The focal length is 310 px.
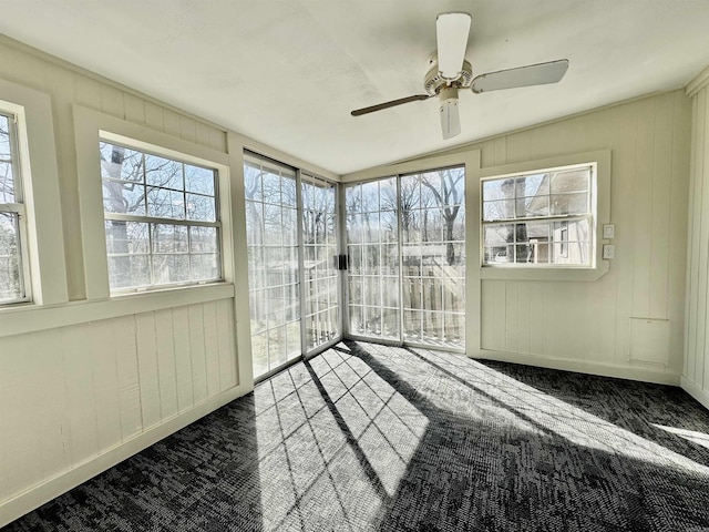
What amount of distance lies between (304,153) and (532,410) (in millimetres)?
3244

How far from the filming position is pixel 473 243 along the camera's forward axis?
3670mm

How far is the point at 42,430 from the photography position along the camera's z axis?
5.68 feet

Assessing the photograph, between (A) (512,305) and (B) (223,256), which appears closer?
(B) (223,256)

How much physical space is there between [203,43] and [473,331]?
3614mm

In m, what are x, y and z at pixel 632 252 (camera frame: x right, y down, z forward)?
(2.67, -0.13, 3.03)

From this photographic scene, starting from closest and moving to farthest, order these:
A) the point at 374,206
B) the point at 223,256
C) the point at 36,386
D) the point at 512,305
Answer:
the point at 36,386
the point at 223,256
the point at 512,305
the point at 374,206

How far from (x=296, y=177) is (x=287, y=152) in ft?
1.24

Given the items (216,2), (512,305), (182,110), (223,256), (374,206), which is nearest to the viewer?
(216,2)

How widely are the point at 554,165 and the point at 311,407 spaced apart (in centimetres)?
335

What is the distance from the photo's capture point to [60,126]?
5.87 ft

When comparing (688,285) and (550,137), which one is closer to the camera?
(688,285)

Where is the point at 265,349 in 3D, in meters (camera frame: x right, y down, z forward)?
(-0.94, 0.88, 3.30)

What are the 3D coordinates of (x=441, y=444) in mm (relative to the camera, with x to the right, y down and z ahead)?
(584, 1201, 2113)

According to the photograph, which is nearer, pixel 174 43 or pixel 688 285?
pixel 174 43

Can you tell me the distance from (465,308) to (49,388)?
3.67m

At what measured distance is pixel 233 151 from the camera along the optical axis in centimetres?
282

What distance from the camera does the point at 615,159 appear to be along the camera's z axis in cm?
304

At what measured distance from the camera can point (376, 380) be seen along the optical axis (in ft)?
10.4

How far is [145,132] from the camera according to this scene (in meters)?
2.16

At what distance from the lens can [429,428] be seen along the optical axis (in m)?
2.31

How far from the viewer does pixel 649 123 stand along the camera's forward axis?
290 cm

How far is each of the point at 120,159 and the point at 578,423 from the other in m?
3.76
